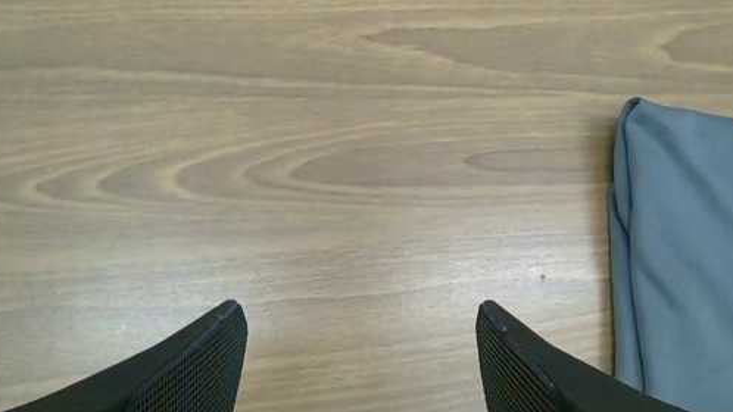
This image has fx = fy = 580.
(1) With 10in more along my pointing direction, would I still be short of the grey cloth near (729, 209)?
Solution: No.
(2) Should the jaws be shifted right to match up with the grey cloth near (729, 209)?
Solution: Yes.
